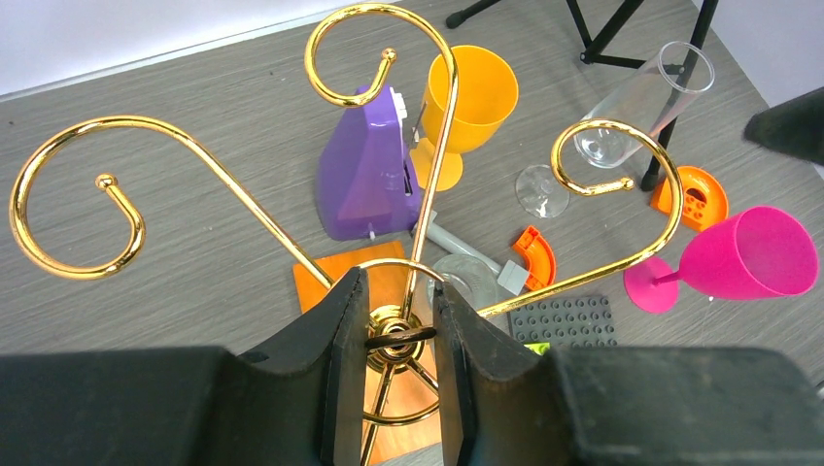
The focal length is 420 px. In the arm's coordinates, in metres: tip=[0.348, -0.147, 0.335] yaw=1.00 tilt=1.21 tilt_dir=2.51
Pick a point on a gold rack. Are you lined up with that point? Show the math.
Gold rack: pixel (395, 358)
Spot straight below the gripper: (364, 349)
Offset right in the picture ≈ -0.001 m
Offset up in the picture ≈ -0.024 m
Picture right, in the arm's axes = (cos(yaw), sin(yaw)) = (cos(1.00), sin(1.00)) = (0.540, 0.841)
Picture up, in the arm's axes = (-sin(yaw), cos(yaw)) = (-0.841, 0.540)
Move = offset right × picture right + offset up × picture up = -0.001 × (0.540, 0.841) + (-0.024) × (-0.841, 0.540) = (0.020, -0.014) m
New position = tip + move = (0.348, -0.147) + (0.020, -0.014) = (0.368, -0.161) m
Distance to move = √(0.020² + (-0.014)²) = 0.024 m
Lined up (within 0.02 m)? 0.024 ≥ 0.02, so no
